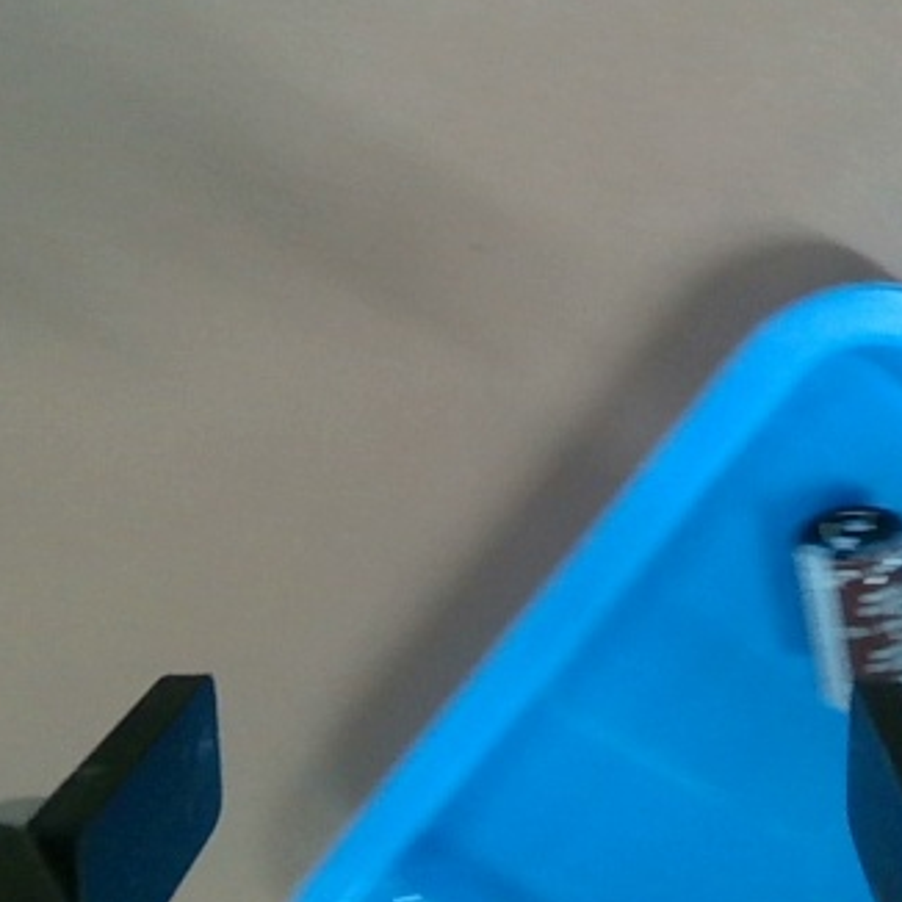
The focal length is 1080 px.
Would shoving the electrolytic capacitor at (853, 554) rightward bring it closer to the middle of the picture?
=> no
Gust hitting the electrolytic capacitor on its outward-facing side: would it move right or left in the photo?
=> left
